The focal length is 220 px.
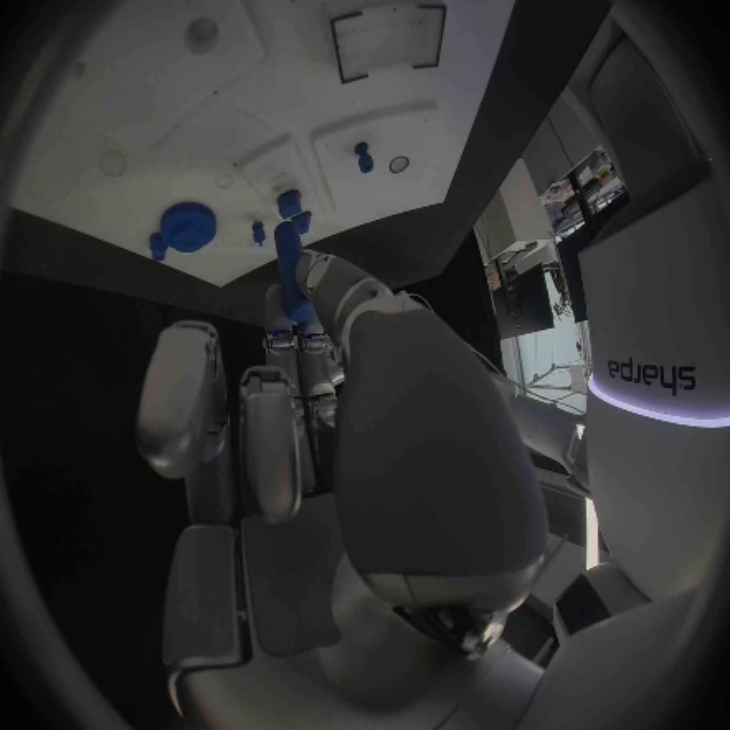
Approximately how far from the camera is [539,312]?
1299mm

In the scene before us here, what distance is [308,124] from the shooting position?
133 millimetres

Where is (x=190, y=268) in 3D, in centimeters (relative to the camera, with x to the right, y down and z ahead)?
(-24.0, -10.7, 23.8)

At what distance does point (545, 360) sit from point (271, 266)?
4.210m

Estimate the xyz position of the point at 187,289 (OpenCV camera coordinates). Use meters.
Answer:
(-0.286, -0.097, 0.281)

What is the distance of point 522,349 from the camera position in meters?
3.406

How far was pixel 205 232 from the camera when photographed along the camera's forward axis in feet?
0.579

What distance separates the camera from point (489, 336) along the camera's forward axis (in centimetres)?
148.4

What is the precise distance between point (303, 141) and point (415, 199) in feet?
0.592

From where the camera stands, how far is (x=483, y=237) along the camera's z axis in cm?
139.1

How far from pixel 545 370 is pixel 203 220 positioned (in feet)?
14.330

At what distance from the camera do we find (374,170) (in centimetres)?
20.0

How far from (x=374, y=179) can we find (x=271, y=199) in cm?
11.2

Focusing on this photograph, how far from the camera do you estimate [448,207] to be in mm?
317

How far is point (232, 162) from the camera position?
0.135 metres

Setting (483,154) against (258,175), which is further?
(483,154)

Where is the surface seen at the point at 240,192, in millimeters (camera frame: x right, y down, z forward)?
(-120, -135, 169)

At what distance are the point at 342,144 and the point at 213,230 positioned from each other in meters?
0.151

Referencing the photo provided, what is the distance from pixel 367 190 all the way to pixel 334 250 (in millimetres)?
132

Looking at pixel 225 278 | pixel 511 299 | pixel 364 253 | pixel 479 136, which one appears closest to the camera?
pixel 479 136

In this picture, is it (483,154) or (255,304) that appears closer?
(483,154)

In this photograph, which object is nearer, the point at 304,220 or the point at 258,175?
the point at 258,175

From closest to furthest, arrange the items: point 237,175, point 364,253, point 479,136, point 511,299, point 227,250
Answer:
point 237,175, point 479,136, point 227,250, point 364,253, point 511,299
